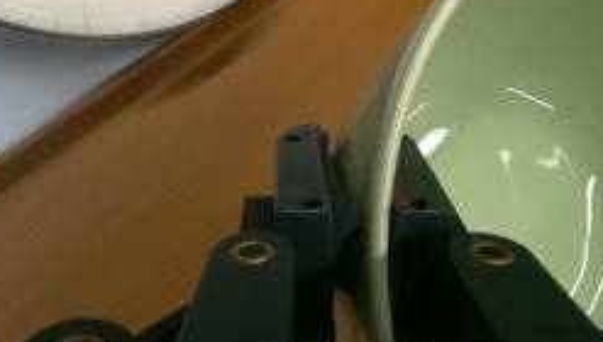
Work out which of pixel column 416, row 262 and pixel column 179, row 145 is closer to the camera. pixel column 416, row 262
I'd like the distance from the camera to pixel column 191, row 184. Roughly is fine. 20 centimetres
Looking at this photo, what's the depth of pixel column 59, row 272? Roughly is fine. 18 centimetres
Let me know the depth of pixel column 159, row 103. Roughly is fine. 21 centimetres
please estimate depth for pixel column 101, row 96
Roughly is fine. 19 centimetres
